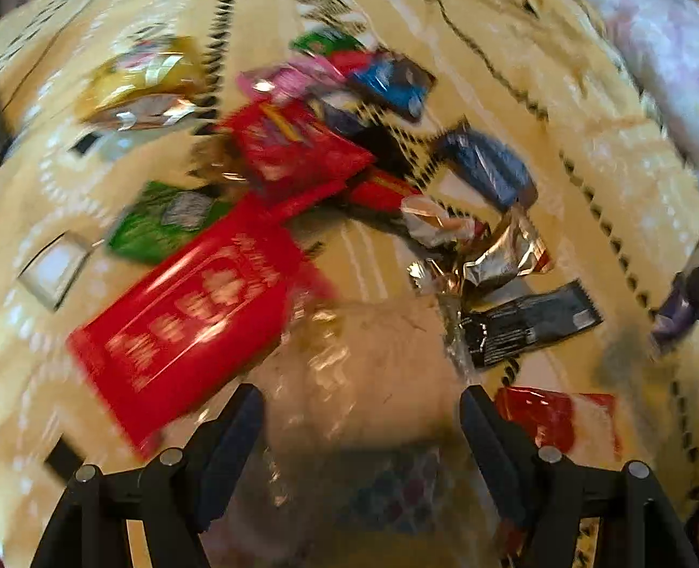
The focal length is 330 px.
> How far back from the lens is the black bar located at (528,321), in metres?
0.16
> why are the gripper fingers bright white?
they aren't white, the gripper fingers are black.
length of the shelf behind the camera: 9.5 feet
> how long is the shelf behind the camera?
it's 9.5 feet long.
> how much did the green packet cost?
i can't tell its price from a photo.
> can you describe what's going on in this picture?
a bunch of small wrapped packets in different colours are scattered over a yellow patterned cloth. two black gripper fingers reach in from the bottom, with a clear shiny packet showing something tan between them. parts of the shot are a bit blurry.
